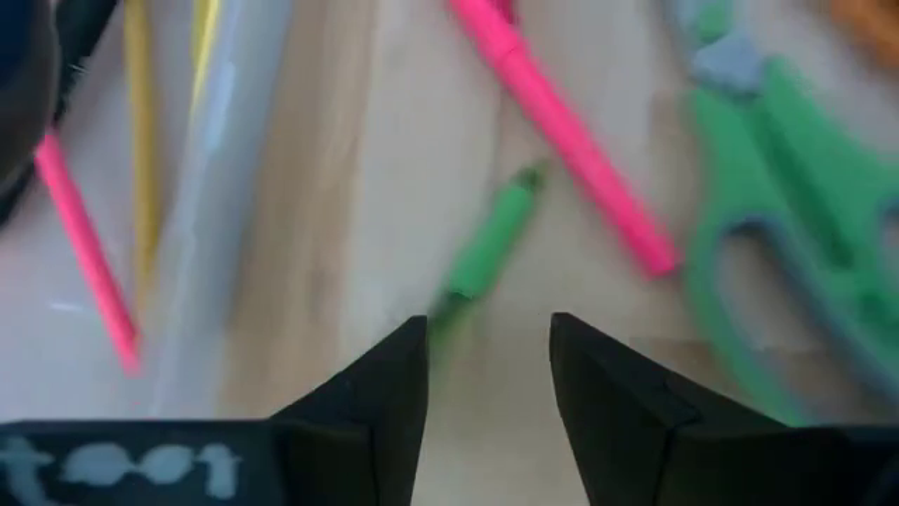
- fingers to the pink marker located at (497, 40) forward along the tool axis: 5.1 cm
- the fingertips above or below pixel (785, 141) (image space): Below
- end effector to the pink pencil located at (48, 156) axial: 5.5 cm
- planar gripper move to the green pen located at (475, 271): Left by 0.4 cm / up by 0.7 cm
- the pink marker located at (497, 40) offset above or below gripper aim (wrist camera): Up by 7.0 cm
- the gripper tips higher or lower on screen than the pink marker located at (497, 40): Lower
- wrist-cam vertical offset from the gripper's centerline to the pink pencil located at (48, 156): Up by 3.6 cm
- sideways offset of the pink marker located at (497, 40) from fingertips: Right by 0.3 cm
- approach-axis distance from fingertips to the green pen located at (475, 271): 2.5 cm
